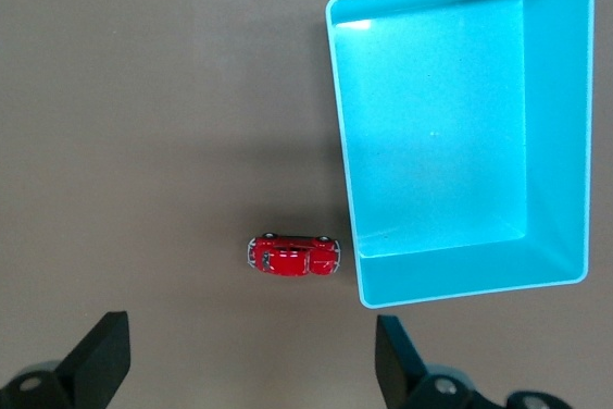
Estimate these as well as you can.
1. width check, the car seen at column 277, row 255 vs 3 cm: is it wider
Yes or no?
yes
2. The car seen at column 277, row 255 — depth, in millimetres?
510 mm
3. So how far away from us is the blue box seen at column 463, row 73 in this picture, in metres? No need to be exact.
0.49 m
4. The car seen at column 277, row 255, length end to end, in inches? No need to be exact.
5 in
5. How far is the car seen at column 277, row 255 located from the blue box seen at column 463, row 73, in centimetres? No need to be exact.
31 cm
